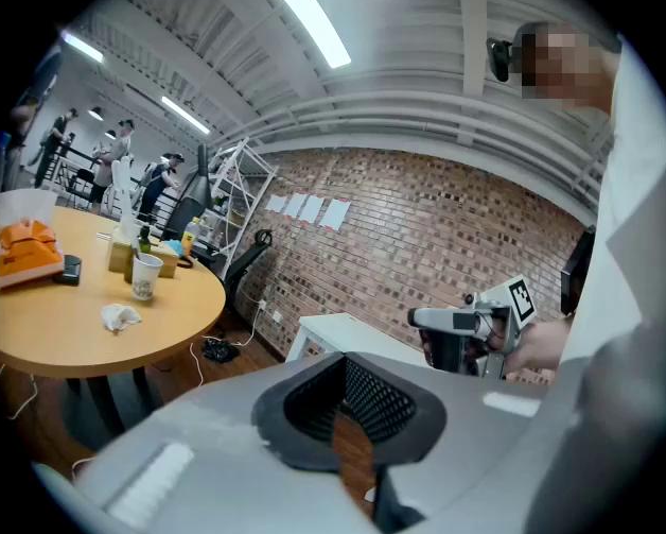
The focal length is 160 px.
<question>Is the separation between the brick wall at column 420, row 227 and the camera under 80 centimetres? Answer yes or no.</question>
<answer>no</answer>
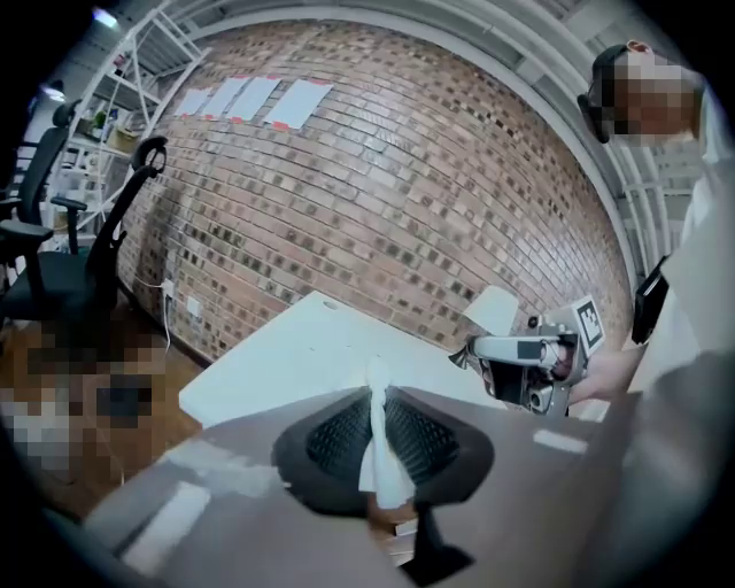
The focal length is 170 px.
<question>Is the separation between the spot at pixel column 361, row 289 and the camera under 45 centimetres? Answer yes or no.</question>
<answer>no</answer>
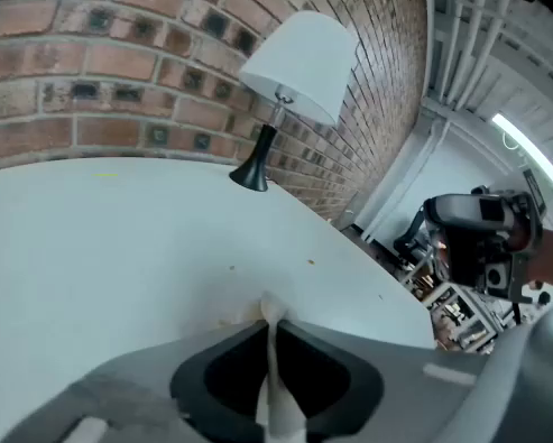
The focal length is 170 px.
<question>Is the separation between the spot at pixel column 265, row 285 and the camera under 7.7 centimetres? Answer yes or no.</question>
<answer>no</answer>
